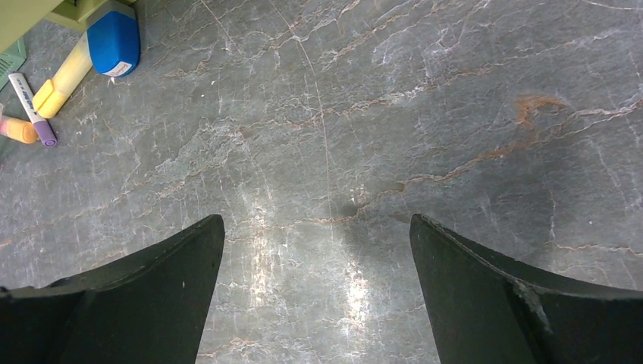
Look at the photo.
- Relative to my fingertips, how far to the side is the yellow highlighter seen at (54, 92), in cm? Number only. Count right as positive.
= -26.3
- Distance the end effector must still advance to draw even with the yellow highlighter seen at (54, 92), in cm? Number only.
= 19.4
